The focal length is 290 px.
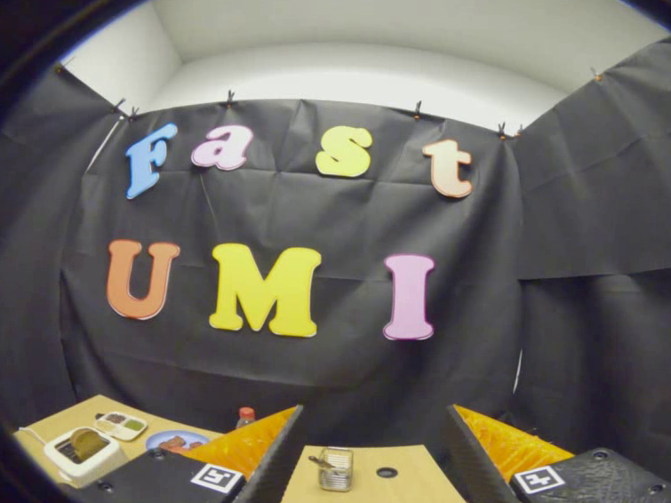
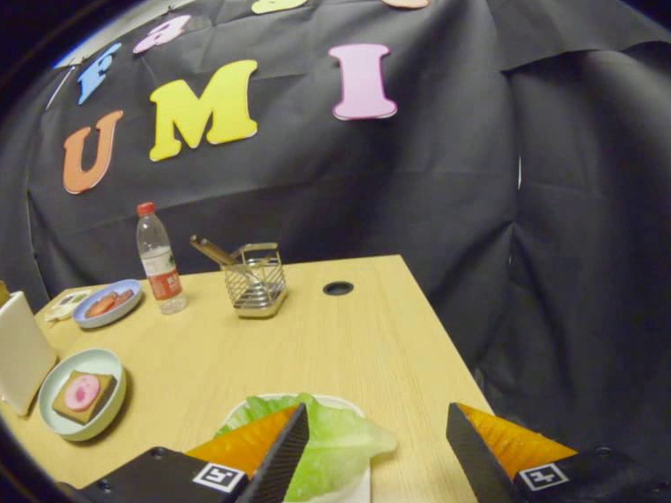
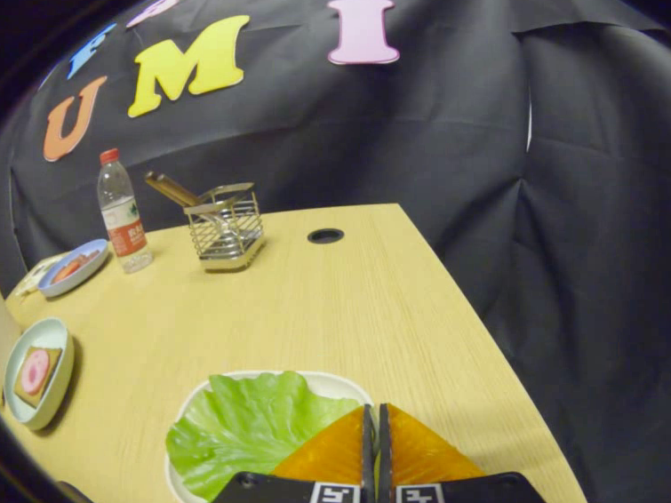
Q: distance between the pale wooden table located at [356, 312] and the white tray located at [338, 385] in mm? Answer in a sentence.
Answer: The estimated distance from the white tray located at [338, 385] to the pale wooden table located at [356, 312] is 101 mm.
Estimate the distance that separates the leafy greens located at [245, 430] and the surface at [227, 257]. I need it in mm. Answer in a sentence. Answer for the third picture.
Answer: The distance of the leafy greens located at [245, 430] from the surface at [227, 257] is about 273 mm.
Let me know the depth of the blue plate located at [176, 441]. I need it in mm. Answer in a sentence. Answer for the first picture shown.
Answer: The z-distance from the camera to the blue plate located at [176, 441] is 532 mm.
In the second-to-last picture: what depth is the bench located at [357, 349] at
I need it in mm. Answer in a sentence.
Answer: The camera sees the bench located at [357, 349] at a depth of 339 mm.
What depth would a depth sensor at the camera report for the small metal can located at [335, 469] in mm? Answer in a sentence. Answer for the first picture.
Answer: The z-distance from the camera to the small metal can located at [335, 469] is 467 mm.
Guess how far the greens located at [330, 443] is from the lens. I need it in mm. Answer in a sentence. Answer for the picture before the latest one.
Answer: In camera coordinates, the greens located at [330, 443] has a depth of 177 mm.
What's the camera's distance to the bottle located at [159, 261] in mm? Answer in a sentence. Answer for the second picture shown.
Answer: The bottle located at [159, 261] is at a depth of 464 mm.
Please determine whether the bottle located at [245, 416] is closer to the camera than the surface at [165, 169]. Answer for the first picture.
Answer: Yes.
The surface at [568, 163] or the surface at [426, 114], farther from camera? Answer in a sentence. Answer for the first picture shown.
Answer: Of the pair the surface at [568, 163] and the surface at [426, 114], the one farther out is the surface at [426, 114].
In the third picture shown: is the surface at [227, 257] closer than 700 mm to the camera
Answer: Yes.
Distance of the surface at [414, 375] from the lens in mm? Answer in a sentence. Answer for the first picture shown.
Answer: The surface at [414, 375] lies at roughly 846 mm from the camera.
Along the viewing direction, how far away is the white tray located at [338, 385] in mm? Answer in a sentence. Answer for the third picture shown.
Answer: The camera is separated from the white tray located at [338, 385] by 171 mm.
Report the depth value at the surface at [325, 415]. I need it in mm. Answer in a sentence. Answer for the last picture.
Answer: The surface at [325, 415] sits 151 mm from the camera.
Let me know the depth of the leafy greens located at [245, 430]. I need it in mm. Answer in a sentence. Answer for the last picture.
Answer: The leafy greens located at [245, 430] sits 140 mm from the camera.
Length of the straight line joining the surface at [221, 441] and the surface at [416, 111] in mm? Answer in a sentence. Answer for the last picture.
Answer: The surface at [416, 111] lies at a distance from the surface at [221, 441] of about 772 mm.
